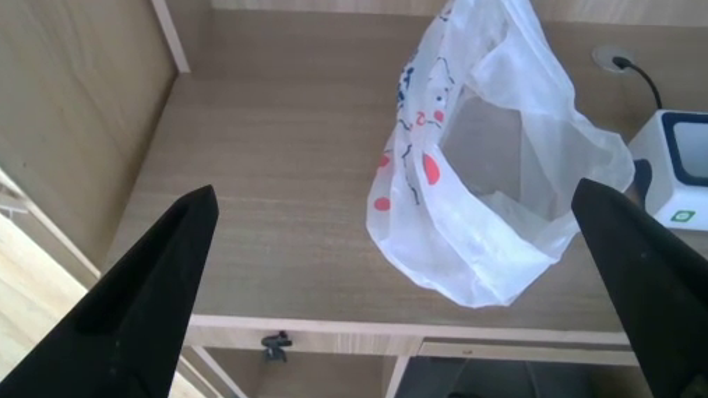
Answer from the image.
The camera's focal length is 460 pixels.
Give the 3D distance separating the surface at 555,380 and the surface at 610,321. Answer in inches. Around 29.3 inches.
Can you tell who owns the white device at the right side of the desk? No, I can't tell who owns it from the photo.
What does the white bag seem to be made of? It seems to be made of thin plastic.
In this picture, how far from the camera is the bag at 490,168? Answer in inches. Around 20.2 inches.
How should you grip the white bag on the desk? Gently, by its upper edge
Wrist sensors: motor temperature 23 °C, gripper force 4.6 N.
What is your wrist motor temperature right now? My wrist motor temperature is 23 °C.
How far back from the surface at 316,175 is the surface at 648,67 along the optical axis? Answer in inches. Around 4.9 inches.
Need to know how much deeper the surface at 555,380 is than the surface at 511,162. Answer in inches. Around 21.3 inches.
